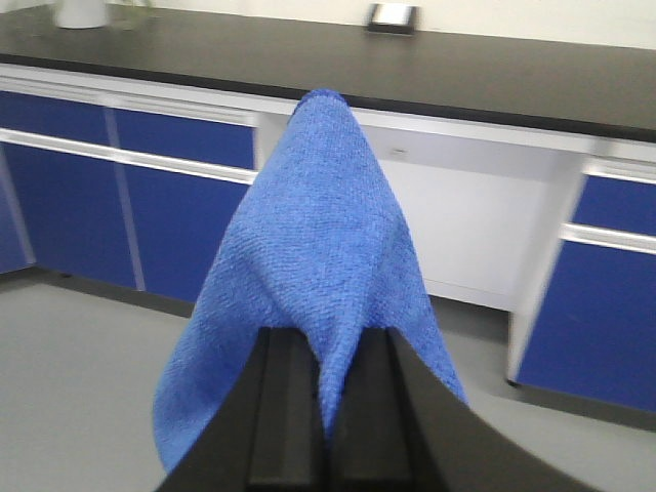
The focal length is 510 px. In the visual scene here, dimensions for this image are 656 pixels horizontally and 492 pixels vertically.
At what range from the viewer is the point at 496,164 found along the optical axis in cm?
137.9

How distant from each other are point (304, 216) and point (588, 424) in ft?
4.692

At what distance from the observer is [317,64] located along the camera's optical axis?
1.222m

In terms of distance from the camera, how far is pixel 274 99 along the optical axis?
3.612 feet

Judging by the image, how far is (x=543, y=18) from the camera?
1.502 m

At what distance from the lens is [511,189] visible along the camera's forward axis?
1.400 meters

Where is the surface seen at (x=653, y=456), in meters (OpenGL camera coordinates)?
(0.775, -0.541, -1.213)

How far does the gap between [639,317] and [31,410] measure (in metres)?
1.427

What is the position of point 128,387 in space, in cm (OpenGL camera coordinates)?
(-51.6, -41.2, -133.0)

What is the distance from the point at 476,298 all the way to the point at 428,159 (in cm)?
49.7

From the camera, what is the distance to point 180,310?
5.236ft

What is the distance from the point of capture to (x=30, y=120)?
4.439ft

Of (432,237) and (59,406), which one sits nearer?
(59,406)

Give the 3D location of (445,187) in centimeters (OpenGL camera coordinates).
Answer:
(33.8, 12.2, -145.8)

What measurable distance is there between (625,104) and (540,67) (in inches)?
10.96

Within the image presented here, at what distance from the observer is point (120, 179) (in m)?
1.353

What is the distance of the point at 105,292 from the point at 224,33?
2.961 feet

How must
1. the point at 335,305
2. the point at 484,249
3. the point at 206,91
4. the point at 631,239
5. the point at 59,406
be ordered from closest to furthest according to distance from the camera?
1. the point at 335,305
2. the point at 631,239
3. the point at 206,91
4. the point at 59,406
5. the point at 484,249

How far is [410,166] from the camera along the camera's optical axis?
145.9cm

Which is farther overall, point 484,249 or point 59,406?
point 484,249

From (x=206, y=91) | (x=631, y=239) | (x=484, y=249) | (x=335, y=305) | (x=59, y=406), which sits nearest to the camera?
(x=335, y=305)

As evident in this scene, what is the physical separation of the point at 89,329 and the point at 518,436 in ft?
3.988

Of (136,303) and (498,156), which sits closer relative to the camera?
(498,156)
